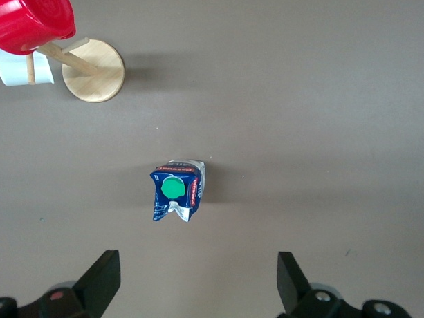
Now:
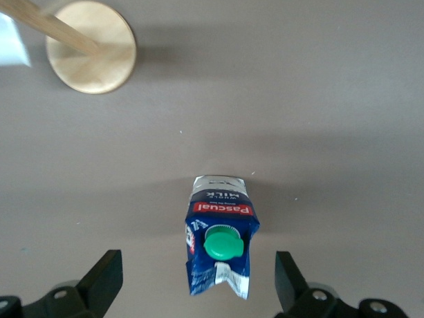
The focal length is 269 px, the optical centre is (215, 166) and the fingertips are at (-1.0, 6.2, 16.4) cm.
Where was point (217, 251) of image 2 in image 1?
[169, 192]
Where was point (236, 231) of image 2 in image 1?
[181, 180]
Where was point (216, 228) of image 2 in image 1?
[168, 178]
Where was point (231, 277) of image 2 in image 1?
[178, 209]
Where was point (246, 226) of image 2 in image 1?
[187, 177]
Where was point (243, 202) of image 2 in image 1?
[190, 167]
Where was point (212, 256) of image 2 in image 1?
[165, 195]
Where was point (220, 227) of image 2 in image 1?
[171, 177]
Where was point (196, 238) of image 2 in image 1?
[156, 185]
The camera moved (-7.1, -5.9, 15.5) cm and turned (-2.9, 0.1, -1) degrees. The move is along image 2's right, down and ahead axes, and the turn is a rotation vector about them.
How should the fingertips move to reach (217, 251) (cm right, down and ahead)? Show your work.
In image 1: (169, 192)
Lens distortion: small
Without the rotation = (169, 192) rotated by (2.9, -0.1, 1) degrees = (168, 178)
Disparity in y = 178 - 251 = -73 px
Pixels from centre = 178 - 166 = 12 px
Depth = (focal length × move down - pixels from centre × move ahead) / disparity = (269 × (-5.9) - 12 × 15.5) / (-73) = (-1587.1 - 186) / (-73) = -1773.1 / (-73) = 24.3 cm
Right of the camera = (x - centre x) × depth / focal length = (217 - 215) × 24.3 / 269 = 0.2 cm
Down from the camera = (y - centre y) × depth / focal length = (251 - 166) × 24.3 / 269 = 7.7 cm
From the fingertips = (right, down, depth) - fingertips = (0.2, 7.7, 24.3) - (-1.0, 6.2, 16.4) = (1.2, 1.5, 7.9) cm
Would closing now pinch that exact spot? no
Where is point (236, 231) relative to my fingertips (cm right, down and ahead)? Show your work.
In image 1: (181, 180)
Lens distortion: small
Without the rotation = (181, 180) rotated by (2.9, -0.1, 1) degrees = (180, 166)
Disparity in y = 166 - 231 = -65 px
Pixels from centre = 166 - 166 = 0 px
Depth = (focal length × move down - pixels from centre × move ahead) / disparity = (269 × (-5.9) - 0 × 15.5) / (-65) = (-1587.1 - 0) / (-65) = -1587.1 / (-65) = 24.4 cm
Right of the camera = (x - centre x) × depth / focal length = (236 - 215) × 24.4 / 269 = 1.9 cm
Down from the camera = (y - centre y) × depth / focal length = (231 - 166) × 24.4 / 269 = 5.9 cm
From the fingertips = (right, down, depth) - fingertips = (1.9, 5.9, 24.4) - (-1.0, 6.2, 16.4) = (2.9, -0.3, 8.0) cm
Would closing now pinch that exact spot? no
